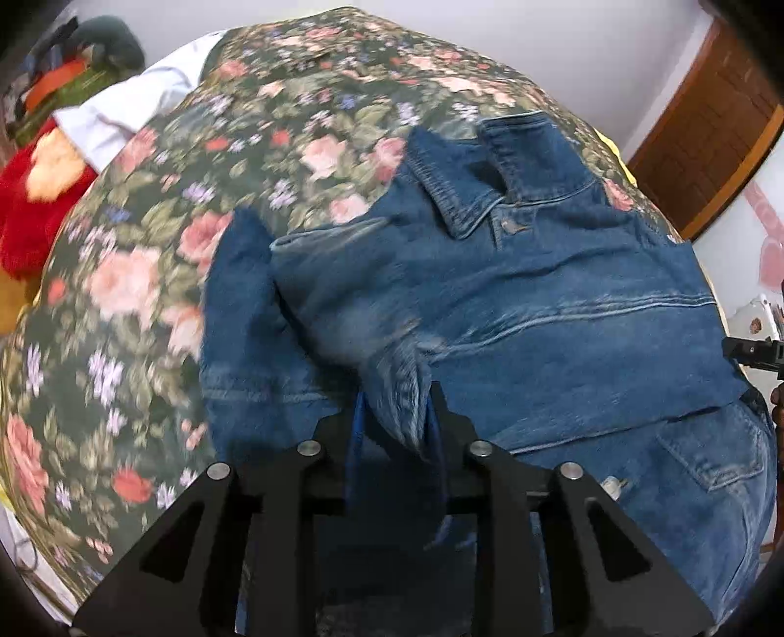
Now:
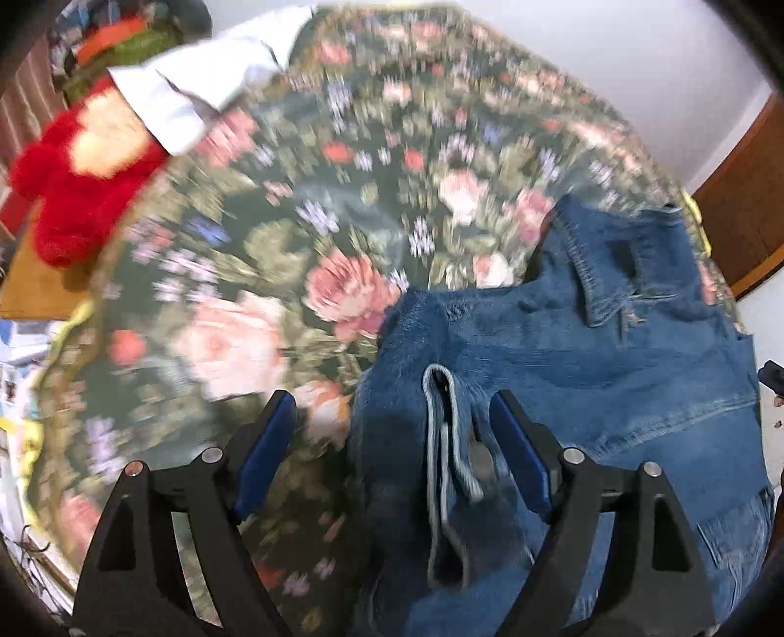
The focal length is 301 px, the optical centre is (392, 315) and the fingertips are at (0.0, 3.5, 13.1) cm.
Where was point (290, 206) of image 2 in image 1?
[176, 188]
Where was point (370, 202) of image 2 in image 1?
[237, 175]
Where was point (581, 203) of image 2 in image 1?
[432, 134]
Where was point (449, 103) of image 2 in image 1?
[316, 87]
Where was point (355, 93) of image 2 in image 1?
[235, 96]
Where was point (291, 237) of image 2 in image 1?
[175, 208]
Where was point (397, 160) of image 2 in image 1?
[266, 140]
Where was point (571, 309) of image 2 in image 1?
[430, 226]
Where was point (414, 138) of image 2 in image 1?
[282, 120]
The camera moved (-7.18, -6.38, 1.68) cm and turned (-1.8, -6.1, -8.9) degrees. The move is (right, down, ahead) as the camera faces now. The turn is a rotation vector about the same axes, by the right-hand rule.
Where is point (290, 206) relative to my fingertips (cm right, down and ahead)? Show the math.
Match in image 1: (176, 188)
Lens distortion: too large to triangulate
Estimated depth ≈ 18.2 cm
Right of the camera ≈ -6.8 cm
Down from the camera ≈ -7.3 cm
Offset = (right, down, depth) - fingertips = (-6.8, -7.3, 18.2) - (0.0, 3.5, 13.1) = (-6.8, -10.8, 5.1) cm
If I closed now, would that point be between the fingertips? no
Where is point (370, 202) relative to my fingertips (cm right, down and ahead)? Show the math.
Match in image 1: (237, 175)
Lens distortion: too large to triangulate
Estimated depth ≈ 20.4 cm
Right of the camera ≈ -1.6 cm
Down from the camera ≈ -8.1 cm
Offset = (right, down, depth) - fingertips = (-1.6, -8.1, 20.4) - (0.0, 3.5, 13.1) = (-1.6, -11.6, 7.3) cm
If I closed now, would that point be between the fingertips? no
